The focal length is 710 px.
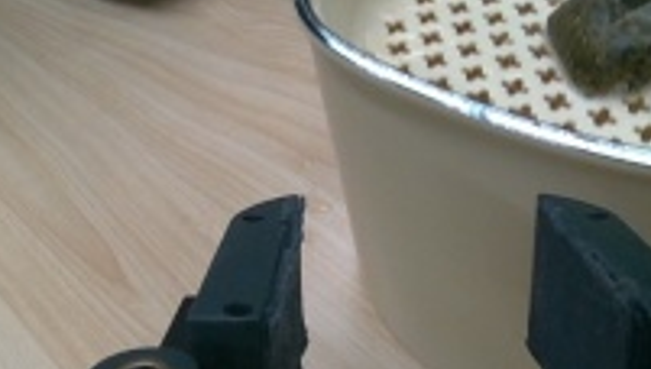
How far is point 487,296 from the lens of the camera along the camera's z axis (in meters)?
0.20

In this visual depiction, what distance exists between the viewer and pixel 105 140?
350mm

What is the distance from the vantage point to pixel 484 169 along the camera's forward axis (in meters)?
0.17

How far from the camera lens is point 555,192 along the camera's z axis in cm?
16.1

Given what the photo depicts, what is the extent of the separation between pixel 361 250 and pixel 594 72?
0.10 metres

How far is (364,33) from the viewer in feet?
0.71

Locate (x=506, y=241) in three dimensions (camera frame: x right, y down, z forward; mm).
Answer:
(47, 15, 181)

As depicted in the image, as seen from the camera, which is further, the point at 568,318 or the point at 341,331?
the point at 341,331

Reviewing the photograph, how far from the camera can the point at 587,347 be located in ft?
0.27

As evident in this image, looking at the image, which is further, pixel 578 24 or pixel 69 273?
pixel 69 273

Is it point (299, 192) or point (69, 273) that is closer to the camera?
point (69, 273)

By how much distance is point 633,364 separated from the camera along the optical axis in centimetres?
7.0

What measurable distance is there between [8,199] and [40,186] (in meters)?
0.01

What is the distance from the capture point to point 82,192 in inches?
12.89

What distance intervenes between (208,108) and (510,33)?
18.7 centimetres

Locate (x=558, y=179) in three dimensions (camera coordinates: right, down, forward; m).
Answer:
(0.053, -0.001, 0.158)

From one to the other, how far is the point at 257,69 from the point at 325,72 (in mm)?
194

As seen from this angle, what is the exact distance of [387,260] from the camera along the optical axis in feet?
0.74

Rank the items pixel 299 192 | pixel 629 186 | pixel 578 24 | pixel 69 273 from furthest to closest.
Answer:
1. pixel 299 192
2. pixel 69 273
3. pixel 578 24
4. pixel 629 186

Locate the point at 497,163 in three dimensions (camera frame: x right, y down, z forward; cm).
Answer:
(4.1, -0.5, 16.5)

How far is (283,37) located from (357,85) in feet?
0.75

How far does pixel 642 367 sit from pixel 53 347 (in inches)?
9.73

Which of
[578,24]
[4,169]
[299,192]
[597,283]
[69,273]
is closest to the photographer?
[597,283]
